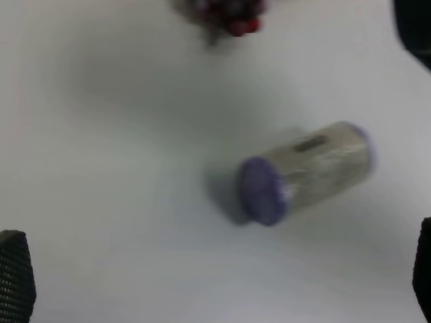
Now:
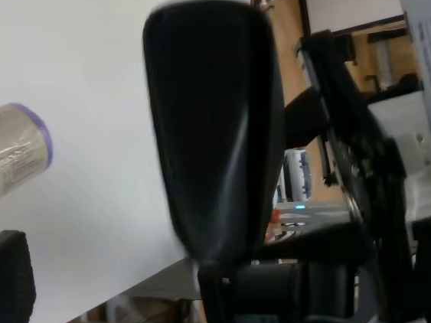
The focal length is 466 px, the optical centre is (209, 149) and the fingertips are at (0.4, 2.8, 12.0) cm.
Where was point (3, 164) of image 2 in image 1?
[334, 163]
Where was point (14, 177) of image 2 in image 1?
[343, 175]
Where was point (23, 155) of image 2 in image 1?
[348, 157]
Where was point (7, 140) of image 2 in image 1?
[334, 144]
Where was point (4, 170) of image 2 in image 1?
[335, 167]
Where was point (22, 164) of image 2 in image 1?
[350, 165]
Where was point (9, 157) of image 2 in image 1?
[338, 157]
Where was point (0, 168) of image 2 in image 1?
[331, 166]
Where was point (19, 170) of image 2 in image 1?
[348, 169]
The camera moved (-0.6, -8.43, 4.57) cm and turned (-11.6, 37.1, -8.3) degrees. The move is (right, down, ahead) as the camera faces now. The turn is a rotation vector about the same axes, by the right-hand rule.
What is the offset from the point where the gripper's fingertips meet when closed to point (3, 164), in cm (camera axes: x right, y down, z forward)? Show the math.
Same point in image 1: (334, 163)
Lens distortion: small
Without the rotation = (334, 163) rotated by (11.6, -37.1, 8.3) degrees = (23, 59)
Shift in y = 59 - 164 = -105 px
Pixels from centre = 59 - 149 = -90 px
Depth = (focal length * move down - pixels from centre * move ahead) / shift = (466 * (-8.43) - (-90) * 4.57) / (-105) = (-3928.38 - (-411.3)) / (-105) = -3517.08 / (-105) = 33.5 cm
Right of the camera = (x - centre x) * depth / focal length = (3 - 209) * 33.5 / 466 = -14.8 cm
Down from the camera = (y - centre y) * depth / focal length = (164 - 149) * 33.5 / 466 = 1.1 cm
Offset = (right, down, depth) - fingertips = (-14.8, 1.1, 33.5) - (0.4, 2.8, 12.0) = (-15.2, -1.7, 21.5) cm
Between the fingers? no
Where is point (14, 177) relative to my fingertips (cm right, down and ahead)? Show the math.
Same point in image 1: (343, 175)
Lens distortion: small
Without the rotation = (343, 175) rotated by (11.6, -37.1, 8.3) degrees = (31, 73)
Shift in y = 73 - 177 = -104 px
Pixels from centre = 73 - 149 = -76 px
Depth = (focal length * move down - pixels from centre * move ahead) / shift = (466 * (-8.43) - (-76) * 4.57) / (-104) = (-3928.38 - (-347.32)) / (-104) = -3581.06 / (-104) = 34.4 cm
Right of the camera = (x - centre x) * depth / focal length = (14 - 209) * 34.4 / 466 = -14.4 cm
Down from the camera = (y - centre y) * depth / focal length = (177 - 149) * 34.4 / 466 = 2.1 cm
Offset = (right, down, depth) - fingertips = (-14.4, 2.1, 34.4) - (0.4, 2.8, 12.0) = (-14.8, -0.7, 22.4) cm
Between the fingers? no
